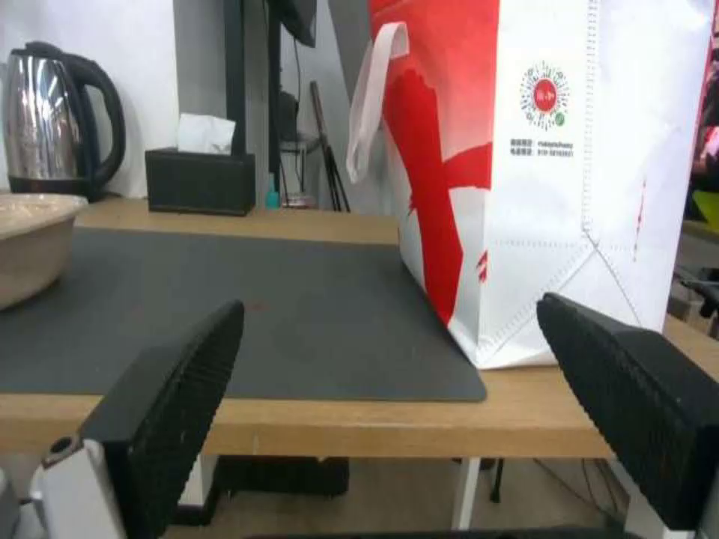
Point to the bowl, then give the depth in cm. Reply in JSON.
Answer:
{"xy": [30, 239], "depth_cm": 34.3}

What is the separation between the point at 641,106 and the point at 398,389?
27.6 centimetres

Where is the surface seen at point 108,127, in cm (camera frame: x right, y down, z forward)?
(-57.1, -24.8, 80.8)

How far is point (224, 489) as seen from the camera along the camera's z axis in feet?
3.938

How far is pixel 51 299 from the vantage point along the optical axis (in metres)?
0.397

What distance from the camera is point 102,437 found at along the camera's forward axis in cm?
6.4

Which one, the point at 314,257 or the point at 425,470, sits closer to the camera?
the point at 314,257

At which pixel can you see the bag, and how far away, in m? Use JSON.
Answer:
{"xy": [553, 186], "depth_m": 0.312}

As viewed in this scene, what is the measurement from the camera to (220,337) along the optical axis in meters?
0.099

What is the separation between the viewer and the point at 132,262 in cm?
50.6

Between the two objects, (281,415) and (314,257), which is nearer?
(281,415)

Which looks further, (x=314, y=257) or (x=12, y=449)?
(x=314, y=257)

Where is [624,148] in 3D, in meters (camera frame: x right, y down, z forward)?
(0.227, -0.082, 0.311)

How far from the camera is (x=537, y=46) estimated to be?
0.300 m

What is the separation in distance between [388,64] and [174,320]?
29.4 cm

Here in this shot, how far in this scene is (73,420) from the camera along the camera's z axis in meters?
0.248

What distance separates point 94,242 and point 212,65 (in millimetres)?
538

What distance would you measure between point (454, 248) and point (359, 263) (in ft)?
0.829

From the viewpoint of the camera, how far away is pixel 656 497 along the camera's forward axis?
0.078m
